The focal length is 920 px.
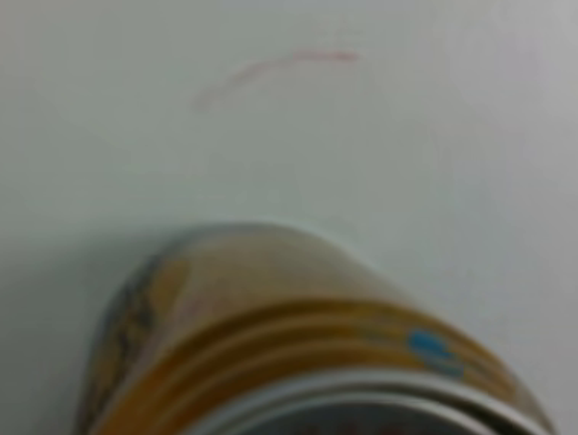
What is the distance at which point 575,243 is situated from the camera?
176 millimetres

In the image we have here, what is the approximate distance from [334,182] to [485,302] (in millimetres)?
36

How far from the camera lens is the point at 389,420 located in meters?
0.09

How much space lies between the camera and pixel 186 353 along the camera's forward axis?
0.11 metres

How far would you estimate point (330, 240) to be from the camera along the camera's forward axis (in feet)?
0.56

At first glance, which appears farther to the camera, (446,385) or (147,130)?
(147,130)

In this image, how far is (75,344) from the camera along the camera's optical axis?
0.17 metres

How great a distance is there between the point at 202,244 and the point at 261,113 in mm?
26

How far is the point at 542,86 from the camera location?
173 millimetres

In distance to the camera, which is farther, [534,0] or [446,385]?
[534,0]

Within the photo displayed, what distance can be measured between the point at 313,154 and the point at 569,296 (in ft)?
0.18

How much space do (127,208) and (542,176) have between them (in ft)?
0.25

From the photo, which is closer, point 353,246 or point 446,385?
point 446,385

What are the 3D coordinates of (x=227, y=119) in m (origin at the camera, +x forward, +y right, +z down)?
(0.166, -0.011, -0.017)

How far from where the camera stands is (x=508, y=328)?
17.6 centimetres

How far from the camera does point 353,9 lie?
0.17 metres

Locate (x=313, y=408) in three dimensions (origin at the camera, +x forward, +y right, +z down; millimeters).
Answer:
(93, 2, 19)

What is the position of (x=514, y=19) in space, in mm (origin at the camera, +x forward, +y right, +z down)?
(171, 40, -36)

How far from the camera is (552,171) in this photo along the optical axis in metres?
0.17

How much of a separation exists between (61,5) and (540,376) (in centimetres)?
11.0

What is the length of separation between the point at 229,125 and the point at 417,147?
0.03 metres
